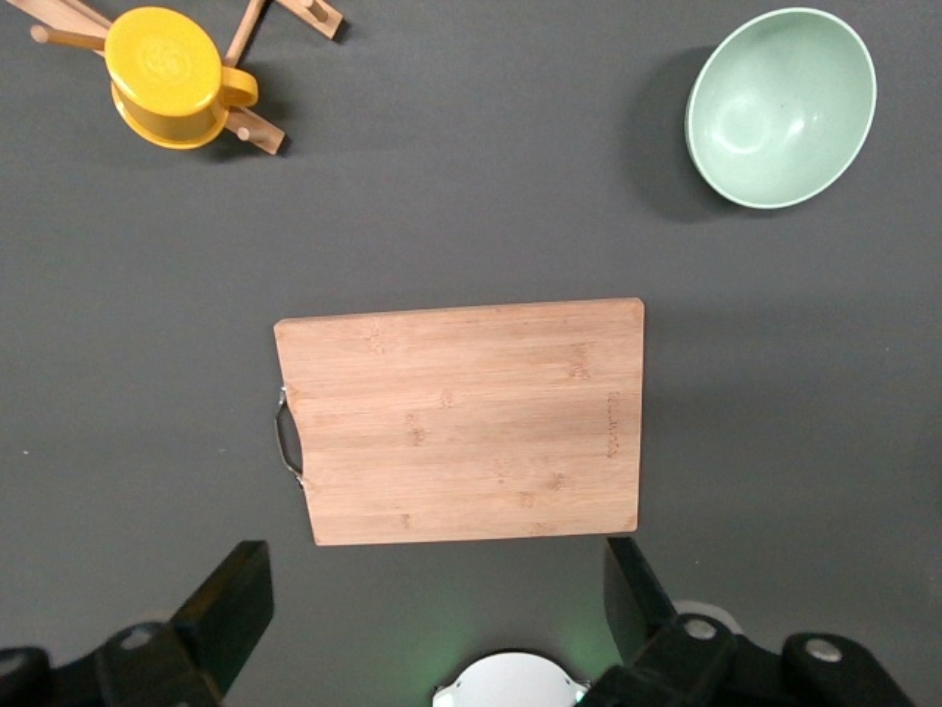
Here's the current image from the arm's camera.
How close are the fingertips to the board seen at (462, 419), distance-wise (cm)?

The fingertips are 37.0 cm from the board seen at (462, 419).

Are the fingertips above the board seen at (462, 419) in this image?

No.

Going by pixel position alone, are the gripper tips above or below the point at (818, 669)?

The gripper tips appear above the point at (818, 669) in the frame.

